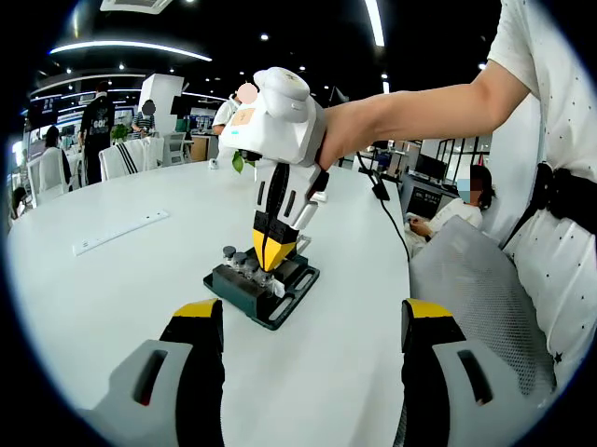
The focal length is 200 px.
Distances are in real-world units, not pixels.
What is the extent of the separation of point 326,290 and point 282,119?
259 mm

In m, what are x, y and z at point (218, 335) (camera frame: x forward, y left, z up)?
(0.077, 0.044, -0.059)

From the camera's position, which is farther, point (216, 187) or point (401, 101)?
point (216, 187)

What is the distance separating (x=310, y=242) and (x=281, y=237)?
232 millimetres

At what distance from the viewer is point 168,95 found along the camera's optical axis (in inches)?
116.65

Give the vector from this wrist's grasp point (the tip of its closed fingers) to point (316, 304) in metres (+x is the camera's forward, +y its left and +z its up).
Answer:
(0.152, -0.012, -0.070)

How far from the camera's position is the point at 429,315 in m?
0.078

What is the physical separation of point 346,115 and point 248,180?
2.303 ft

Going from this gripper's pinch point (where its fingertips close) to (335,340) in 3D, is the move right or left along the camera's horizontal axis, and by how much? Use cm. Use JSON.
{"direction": "right", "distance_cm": 3.4}

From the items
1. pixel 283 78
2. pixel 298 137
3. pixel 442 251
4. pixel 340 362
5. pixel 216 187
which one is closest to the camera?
pixel 283 78

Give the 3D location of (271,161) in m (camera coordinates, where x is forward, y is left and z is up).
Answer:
(0.191, 0.035, 0.057)

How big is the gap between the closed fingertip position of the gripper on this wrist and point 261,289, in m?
0.113

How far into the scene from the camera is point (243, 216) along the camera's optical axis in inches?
18.95

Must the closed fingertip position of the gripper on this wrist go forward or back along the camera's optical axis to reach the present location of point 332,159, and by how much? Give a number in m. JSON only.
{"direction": "forward", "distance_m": 0.056}

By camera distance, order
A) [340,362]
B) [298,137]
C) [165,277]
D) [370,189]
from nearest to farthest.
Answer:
[298,137]
[340,362]
[165,277]
[370,189]

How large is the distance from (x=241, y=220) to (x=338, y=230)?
24.7 cm

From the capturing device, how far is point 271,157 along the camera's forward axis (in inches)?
5.49

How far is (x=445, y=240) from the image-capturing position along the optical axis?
1.061 feet

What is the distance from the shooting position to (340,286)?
0.310m

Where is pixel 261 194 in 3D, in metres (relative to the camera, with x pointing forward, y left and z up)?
(0.201, 0.047, 0.025)

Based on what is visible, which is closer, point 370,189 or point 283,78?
point 283,78

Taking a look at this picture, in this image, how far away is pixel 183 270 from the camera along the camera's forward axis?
0.268m

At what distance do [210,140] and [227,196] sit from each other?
368.5 centimetres

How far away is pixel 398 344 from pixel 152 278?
1.256 feet

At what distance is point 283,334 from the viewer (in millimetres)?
210

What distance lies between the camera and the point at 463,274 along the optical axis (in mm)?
242
